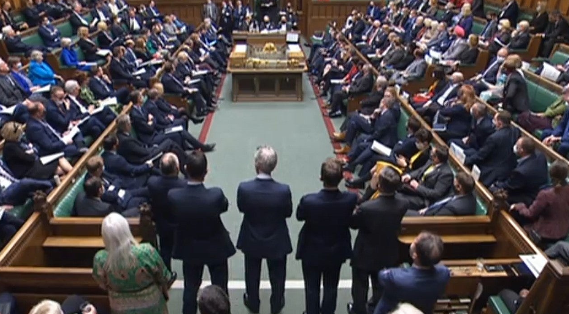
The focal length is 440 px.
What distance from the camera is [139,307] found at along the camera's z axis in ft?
8.07

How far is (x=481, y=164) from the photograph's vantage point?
4.50 meters

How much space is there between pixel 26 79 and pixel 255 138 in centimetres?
355

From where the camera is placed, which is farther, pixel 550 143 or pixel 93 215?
pixel 550 143

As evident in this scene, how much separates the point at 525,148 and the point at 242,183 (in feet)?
8.18

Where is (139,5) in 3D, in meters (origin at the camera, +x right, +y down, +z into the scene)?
(-5.00, -5.20, 14.99)

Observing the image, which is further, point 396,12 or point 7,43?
point 396,12

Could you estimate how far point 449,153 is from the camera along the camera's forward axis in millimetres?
4318

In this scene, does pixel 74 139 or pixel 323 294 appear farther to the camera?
pixel 74 139

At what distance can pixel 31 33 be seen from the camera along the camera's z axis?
9.40 metres

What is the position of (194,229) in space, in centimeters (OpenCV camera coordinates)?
(-61, 49, 294)

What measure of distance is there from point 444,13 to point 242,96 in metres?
6.88

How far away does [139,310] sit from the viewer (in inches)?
97.0

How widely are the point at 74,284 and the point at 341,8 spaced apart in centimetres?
1499

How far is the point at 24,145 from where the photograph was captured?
14.4ft

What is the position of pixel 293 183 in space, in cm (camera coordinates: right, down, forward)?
(10, 34, 566)

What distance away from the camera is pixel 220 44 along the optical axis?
12.3 meters

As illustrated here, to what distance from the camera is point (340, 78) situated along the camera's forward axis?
907 centimetres

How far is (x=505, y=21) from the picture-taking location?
8.75 metres

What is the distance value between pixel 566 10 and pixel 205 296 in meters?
11.5

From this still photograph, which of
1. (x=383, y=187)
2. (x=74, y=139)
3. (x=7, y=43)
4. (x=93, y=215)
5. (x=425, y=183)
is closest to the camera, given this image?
(x=383, y=187)

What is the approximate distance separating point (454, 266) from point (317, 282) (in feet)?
3.07

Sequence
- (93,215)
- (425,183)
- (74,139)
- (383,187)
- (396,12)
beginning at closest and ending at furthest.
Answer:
(383,187)
(93,215)
(425,183)
(74,139)
(396,12)
